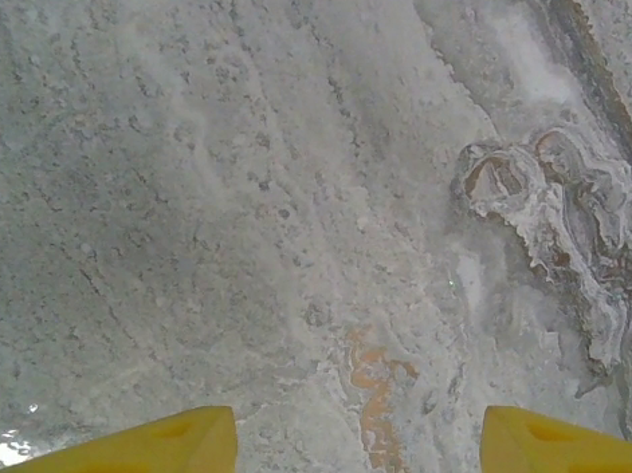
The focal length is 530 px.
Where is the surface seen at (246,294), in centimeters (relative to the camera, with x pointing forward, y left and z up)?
(12.6, 1.6, -1.4)

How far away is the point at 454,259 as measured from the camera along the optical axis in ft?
0.484

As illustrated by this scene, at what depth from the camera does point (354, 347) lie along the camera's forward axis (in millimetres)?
140

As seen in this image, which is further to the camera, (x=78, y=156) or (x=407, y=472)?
(x=407, y=472)

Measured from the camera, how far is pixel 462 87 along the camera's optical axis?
0.139 meters

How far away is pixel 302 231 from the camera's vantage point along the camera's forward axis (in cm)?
12.9

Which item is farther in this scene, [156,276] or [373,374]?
[373,374]

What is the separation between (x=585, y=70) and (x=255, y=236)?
11.2 cm

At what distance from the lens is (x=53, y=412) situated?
0.115 meters

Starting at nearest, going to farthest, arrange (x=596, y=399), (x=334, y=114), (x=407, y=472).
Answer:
1. (x=334, y=114)
2. (x=407, y=472)
3. (x=596, y=399)

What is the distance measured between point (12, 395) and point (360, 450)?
3.41 inches

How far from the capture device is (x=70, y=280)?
0.112 metres

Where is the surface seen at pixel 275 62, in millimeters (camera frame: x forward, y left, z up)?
(120, 9, 39)

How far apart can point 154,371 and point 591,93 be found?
14.7cm

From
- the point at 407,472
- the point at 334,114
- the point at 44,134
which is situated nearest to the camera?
the point at 44,134

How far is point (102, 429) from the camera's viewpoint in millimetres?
119

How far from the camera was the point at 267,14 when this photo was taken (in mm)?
117

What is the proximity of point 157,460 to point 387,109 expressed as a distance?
95mm

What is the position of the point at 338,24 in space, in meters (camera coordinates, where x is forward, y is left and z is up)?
(0.124, -0.005, 0.050)

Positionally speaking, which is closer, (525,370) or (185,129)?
(185,129)

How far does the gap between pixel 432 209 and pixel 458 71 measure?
0.122ft

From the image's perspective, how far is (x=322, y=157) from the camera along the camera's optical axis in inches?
5.02
